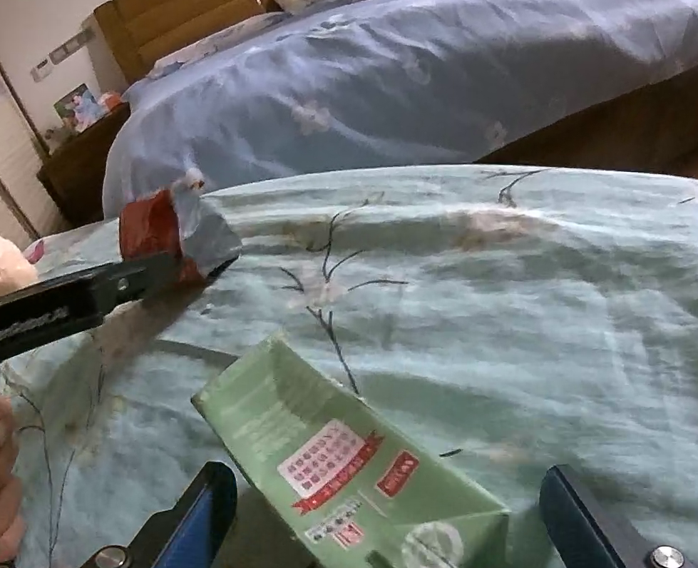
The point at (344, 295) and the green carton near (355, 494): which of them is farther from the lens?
The point at (344, 295).

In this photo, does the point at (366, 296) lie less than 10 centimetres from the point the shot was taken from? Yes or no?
No.

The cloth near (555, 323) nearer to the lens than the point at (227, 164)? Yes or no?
Yes.

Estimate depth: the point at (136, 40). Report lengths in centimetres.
180.5 centimetres.

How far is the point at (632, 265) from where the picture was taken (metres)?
0.143 metres.

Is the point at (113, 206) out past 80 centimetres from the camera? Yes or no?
No.

